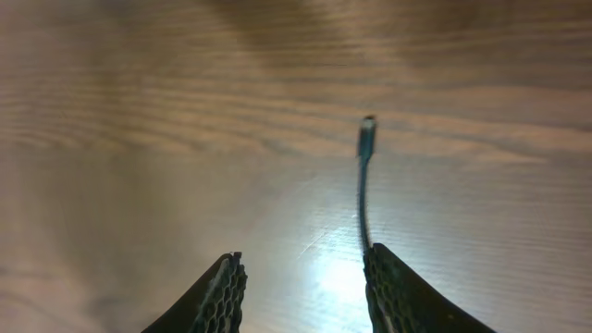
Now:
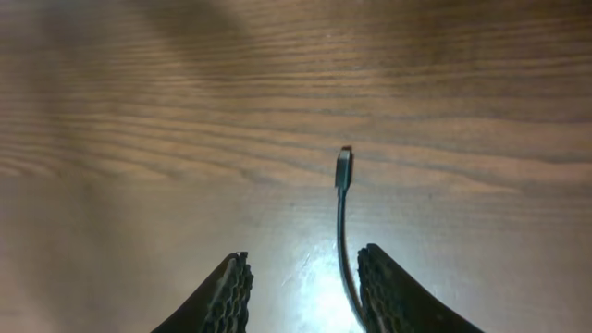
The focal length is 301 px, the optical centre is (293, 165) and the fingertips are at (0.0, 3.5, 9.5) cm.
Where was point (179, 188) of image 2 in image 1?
[204, 160]
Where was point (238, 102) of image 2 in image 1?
[262, 72]
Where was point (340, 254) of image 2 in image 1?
[360, 225]
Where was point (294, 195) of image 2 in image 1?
[315, 165]
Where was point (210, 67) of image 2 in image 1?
[241, 36]
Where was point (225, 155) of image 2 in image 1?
[246, 126]
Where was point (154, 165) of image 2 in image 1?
[177, 136]
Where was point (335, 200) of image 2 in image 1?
[356, 170]
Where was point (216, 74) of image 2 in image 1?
[243, 44]
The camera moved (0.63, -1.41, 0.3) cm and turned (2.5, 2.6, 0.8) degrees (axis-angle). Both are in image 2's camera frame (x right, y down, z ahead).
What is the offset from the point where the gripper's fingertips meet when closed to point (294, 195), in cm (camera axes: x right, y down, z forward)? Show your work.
Match in image 1: (315, 165)
Lens distortion: small
Corrected for the turn = (315, 165) rotated by (-2.5, -2.6, -0.8) degrees = (301, 178)
Parallax in y = 178 - 195 = -17 px
Pixels from centre = 178 - 165 = 13 px
Depth = (focal length * move down - pixels from centre * move ahead) / parallax = (301 * (-1.41) - 13 * 0.3) / (-17) = (-424.41 - 3.9) / (-17) = -428.31 / (-17) = 25.2 cm
Right of the camera = (x - centre x) * depth / focal length = (294 - 293) * 25.2 / 301 = 0.1 cm
Down from the camera = (y - centre y) * depth / focal length = (195 - 165) * 25.2 / 301 = 2.5 cm
From the fingertips = (right, down, depth) - fingertips = (0.1, 2.5, 25.2) - (0.0, 3.5, 9.5) = (0.1, -1.0, 15.7) cm
Between the fingers? no
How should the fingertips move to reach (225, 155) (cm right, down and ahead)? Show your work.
Match in image 1: (246, 126)
Lens distortion: small
Corrected for the turn = (246, 126) rotated by (-2.5, -2.6, -0.8) degrees = (232, 140)
Parallax in y = 140 - 155 = -15 px
Pixels from centre = 140 - 165 = -25 px
Depth = (focal length * move down - pixels from centre * move ahead) / parallax = (301 * (-1.41) - (-25) * 0.3) / (-15) = (-424.41 - (-7.5)) / (-15) = -416.91 / (-15) = 27.8 cm
Right of the camera = (x - centre x) * depth / focal length = (225 - 293) * 27.8 / 301 = -6.3 cm
Down from the camera = (y - centre y) * depth / focal length = (155 - 165) * 27.8 / 301 = -0.9 cm
From the fingertips = (right, down, depth) - fingertips = (-6.3, -0.9, 27.8) - (0.0, 3.5, 9.5) = (-6.3, -4.4, 18.3) cm
Between the fingers? no
